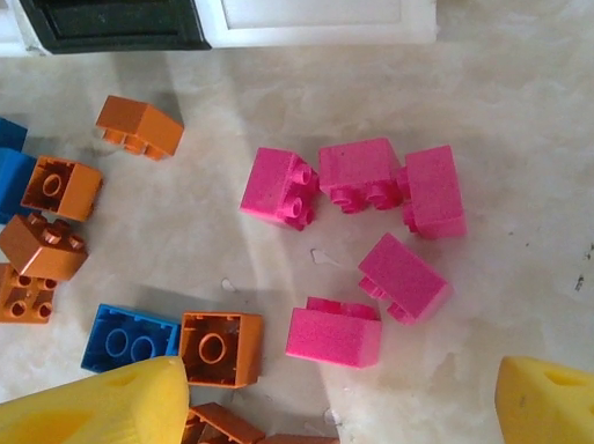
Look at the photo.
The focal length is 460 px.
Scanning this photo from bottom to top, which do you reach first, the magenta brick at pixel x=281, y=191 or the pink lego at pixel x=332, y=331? The pink lego
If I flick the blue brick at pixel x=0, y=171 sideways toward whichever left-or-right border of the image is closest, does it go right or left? Left
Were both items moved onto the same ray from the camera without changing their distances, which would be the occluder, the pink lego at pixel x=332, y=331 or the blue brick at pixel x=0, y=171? The pink lego
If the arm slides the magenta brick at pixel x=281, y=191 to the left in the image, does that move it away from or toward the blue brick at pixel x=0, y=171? Toward
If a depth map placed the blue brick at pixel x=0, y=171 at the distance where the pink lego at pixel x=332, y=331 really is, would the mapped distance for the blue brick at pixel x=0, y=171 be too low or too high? Too low
